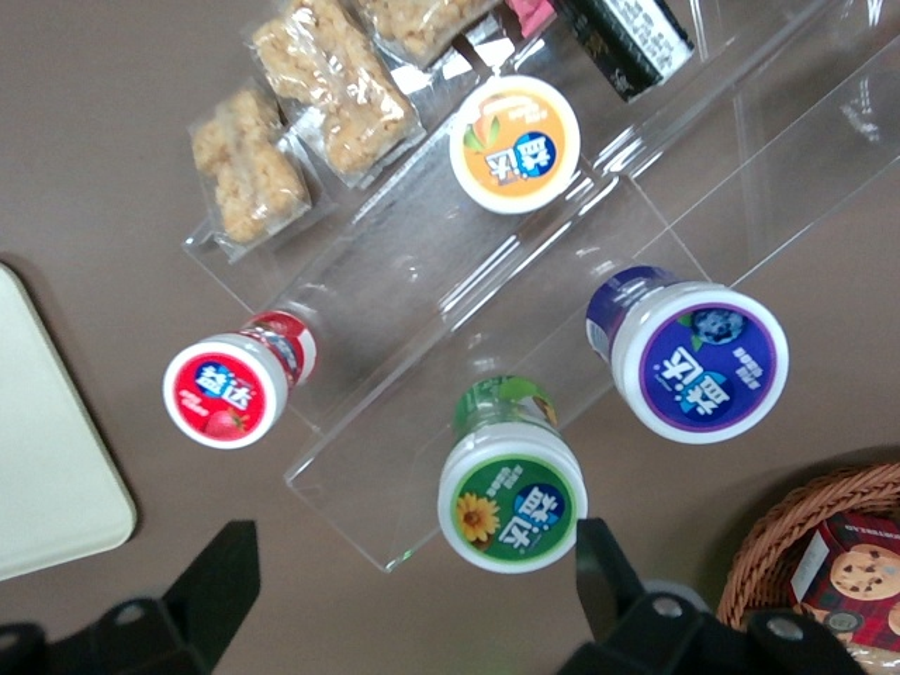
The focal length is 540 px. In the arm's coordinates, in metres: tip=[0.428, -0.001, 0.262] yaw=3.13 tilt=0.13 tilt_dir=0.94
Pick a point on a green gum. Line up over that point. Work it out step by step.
Green gum: at (511, 491)
Spot straight below the gripper: (470, 327)
Gap right in the image ~ 0.026 m
Gap up in the image ~ -0.012 m
Image right, in the arm's axes = (cos(yaw), sin(yaw)) = (cos(3.13), sin(3.13)) = (-1.000, 0.012)
Image up, in the arm's axes = (-sin(yaw), cos(yaw)) = (-0.012, -1.000)
Move = gap right * image right + gap up * image up = 0.026 * (-1.000, 0.012) + (-0.012) * (-0.012, -1.000) = (-0.026, 0.012) m
New position = tip + move = (0.428, -0.001) + (-0.026, 0.012) = (0.402, 0.011) m
Distance to move = sqrt((-0.026)**2 + 0.012**2) = 0.029 m
Lined up already (within 0.02 m)? 0.029 >= 0.02, so no
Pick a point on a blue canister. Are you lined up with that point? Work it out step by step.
Blue canister: at (696, 362)
Spot straight below the gripper: (470, 327)
Gap right in the image ~ 0.088 m
Gap up in the image ~ 0.037 m (as if seen from straight overhead; perspective puts the point's pixel below the landing spot)
Image right, in the arm's axes = (cos(yaw), sin(yaw)) = (cos(3.13), sin(3.13)) = (-1.000, 0.012)
Image up, in the arm's axes = (-sin(yaw), cos(yaw)) = (-0.012, -1.000)
Move = gap right * image right + gap up * image up = 0.088 * (-1.000, 0.012) + 0.037 * (-0.012, -1.000) = (-0.088, -0.036) m
New position = tip + move = (0.428, -0.001) + (-0.088, -0.036) = (0.340, -0.037) m
Distance to move = sqrt((-0.088)**2 + (-0.036)**2) = 0.095 m
Lined up (within 0.02 m)? 0.095 >= 0.02, so no
